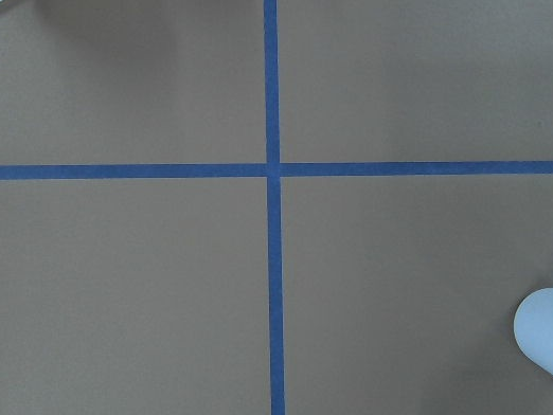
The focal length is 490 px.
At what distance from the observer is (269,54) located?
0.36m

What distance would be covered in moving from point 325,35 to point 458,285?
0.690ft

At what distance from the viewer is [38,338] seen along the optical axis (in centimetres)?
34.2

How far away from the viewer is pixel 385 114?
0.37 meters

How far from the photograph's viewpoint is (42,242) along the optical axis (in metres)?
0.34

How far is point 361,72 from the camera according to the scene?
37.0 centimetres

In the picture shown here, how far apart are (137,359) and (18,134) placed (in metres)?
0.18

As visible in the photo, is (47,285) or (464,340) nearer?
(47,285)

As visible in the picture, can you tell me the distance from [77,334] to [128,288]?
0.05 metres

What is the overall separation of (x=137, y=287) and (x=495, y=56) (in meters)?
0.32

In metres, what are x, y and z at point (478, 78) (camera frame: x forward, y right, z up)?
(0.377, 0.152, 0.097)

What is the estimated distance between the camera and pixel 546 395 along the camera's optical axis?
14.68 inches

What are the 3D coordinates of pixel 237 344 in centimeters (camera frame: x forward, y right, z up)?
(35.4, -2.8, -9.9)

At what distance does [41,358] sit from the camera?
13.45 inches

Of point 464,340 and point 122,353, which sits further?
point 464,340

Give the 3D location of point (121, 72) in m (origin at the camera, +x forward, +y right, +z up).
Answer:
(0.355, -0.112, 0.098)

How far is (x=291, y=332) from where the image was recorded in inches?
14.08

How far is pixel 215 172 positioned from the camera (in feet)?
1.17

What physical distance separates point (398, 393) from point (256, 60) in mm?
266

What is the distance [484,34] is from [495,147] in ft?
0.28
